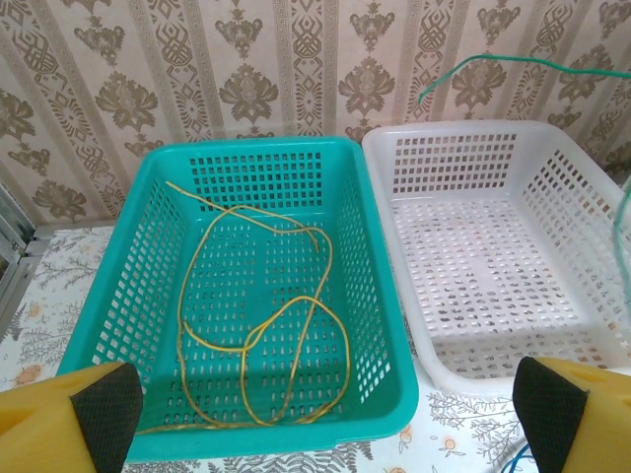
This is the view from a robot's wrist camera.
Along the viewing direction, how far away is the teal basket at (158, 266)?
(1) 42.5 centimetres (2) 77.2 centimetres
(1)
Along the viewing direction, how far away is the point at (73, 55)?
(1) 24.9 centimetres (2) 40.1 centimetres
(2)
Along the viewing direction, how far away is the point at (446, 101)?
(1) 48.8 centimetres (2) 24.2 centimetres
(1)
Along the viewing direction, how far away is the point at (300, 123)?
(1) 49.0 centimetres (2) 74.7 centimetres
(1)
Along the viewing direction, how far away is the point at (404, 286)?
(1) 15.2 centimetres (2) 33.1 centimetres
(2)
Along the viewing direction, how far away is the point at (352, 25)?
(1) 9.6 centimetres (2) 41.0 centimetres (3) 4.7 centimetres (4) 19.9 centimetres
(2)
